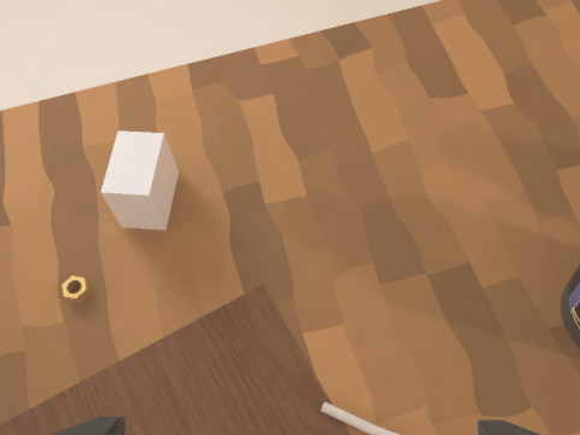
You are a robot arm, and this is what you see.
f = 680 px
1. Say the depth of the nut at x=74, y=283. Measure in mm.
392 mm.
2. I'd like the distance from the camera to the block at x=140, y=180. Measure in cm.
37.8 cm.
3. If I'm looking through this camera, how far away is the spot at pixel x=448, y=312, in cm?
37.1 cm.
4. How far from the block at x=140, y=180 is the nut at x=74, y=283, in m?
0.072 m.
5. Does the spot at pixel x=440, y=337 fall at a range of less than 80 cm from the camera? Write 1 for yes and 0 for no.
1
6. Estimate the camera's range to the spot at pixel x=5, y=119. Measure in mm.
458 mm.
